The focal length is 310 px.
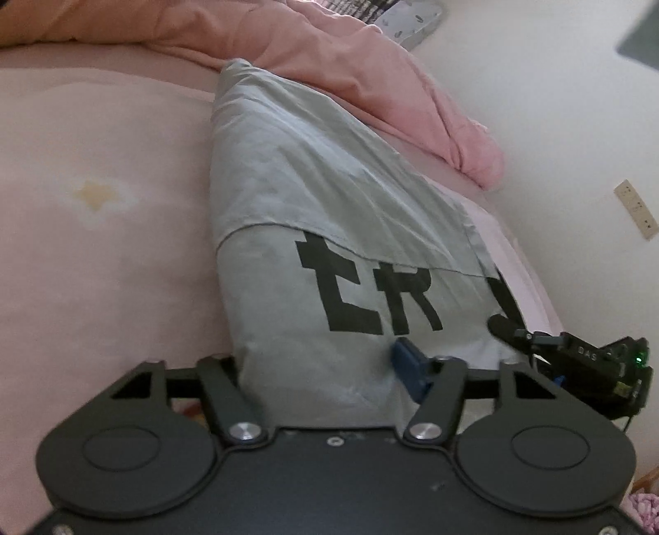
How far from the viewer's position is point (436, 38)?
5.175ft

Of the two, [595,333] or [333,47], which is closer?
[333,47]

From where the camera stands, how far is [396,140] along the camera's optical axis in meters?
0.55

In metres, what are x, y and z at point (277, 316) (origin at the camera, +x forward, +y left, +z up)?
(0.109, 0.022, -0.019)

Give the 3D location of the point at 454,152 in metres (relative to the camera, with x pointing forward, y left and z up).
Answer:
(0.671, -0.285, 0.273)

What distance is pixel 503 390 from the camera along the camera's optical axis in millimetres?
72

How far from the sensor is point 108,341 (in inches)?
3.98

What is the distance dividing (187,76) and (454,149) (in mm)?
606

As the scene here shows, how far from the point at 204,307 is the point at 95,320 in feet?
0.19

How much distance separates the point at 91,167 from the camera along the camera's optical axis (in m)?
0.13

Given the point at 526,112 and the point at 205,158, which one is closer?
the point at 205,158

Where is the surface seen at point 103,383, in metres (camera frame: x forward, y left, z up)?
(0.091, 0.096, -0.049)

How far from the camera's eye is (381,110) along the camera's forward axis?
0.53 meters

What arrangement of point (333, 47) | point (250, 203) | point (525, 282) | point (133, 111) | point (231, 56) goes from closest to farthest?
point (250, 203) → point (133, 111) → point (231, 56) → point (333, 47) → point (525, 282)

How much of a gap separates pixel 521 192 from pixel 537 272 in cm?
37.7

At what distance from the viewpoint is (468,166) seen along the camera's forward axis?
28.03 inches

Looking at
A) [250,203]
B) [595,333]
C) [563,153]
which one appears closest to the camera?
[250,203]

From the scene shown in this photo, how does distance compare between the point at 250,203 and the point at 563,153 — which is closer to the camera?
the point at 250,203

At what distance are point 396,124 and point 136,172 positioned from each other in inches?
20.62

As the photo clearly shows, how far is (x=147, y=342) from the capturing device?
113 mm

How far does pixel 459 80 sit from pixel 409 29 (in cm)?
60.2

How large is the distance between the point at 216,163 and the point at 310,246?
7.5 cm

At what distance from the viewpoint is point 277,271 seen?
0.12 m
